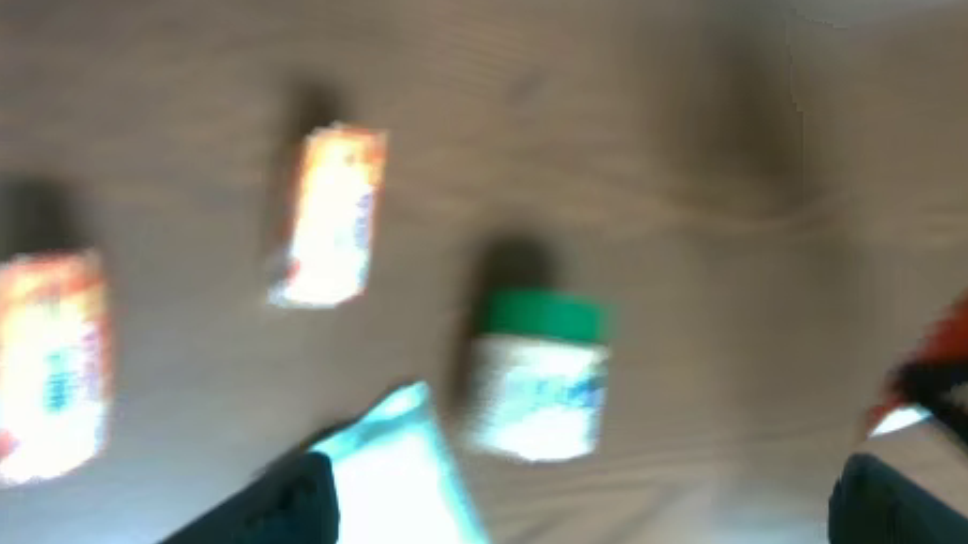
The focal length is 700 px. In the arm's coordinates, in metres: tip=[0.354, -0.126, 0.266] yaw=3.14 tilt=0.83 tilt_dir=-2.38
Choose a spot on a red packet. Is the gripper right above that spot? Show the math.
Red packet: pixel (48, 343)
Going straight down, the gripper lands at: (194, 355)
Gap right in the picture ≈ -0.055 m
Gap up in the picture ≈ 0.010 m
Picture right, in the arm's axes = (cos(yaw), sin(yaw)) = (cos(3.14), sin(3.14)) = (-1.000, 0.002)
Picture up, in the arm's axes = (-sin(yaw), cos(yaw)) = (-0.002, -1.000)
Move = gap right × picture right + gap up × picture up = -0.055 × (-1.000, 0.002) + 0.010 × (-0.002, -1.000) = (0.055, -0.010) m
Target = tip + move = (0.354, -0.126) + (0.055, -0.010) = (0.409, -0.136) m
Length of the move = √(0.055² + (-0.010)²) = 0.056 m
Lined up (within 0.02 m)? 0.056 ≥ 0.02, so no
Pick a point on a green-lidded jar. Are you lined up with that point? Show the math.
Green-lidded jar: pixel (542, 341)
Going straight down, the gripper lands at: (194, 355)
Gap right in the picture ≈ 0.148 m
Gap up in the picture ≈ 0.006 m
Picture right, in the arm's axes = (cos(yaw), sin(yaw)) = (cos(3.14), sin(3.14)) = (-1.000, 0.002)
Picture up, in the arm's axes = (-sin(yaw), cos(yaw)) = (-0.002, -1.000)
Move = gap right × picture right + gap up × picture up = 0.148 × (-1.000, 0.002) + 0.006 × (-0.002, -1.000) = (-0.148, -0.006) m
Target = tip + move = (0.354, -0.126) + (-0.148, -0.006) = (0.206, -0.132) m
Length of the move = √((-0.148)² + (-0.006)²) = 0.148 m
Lined up (within 0.02 m)? 0.148 ≥ 0.02, so no
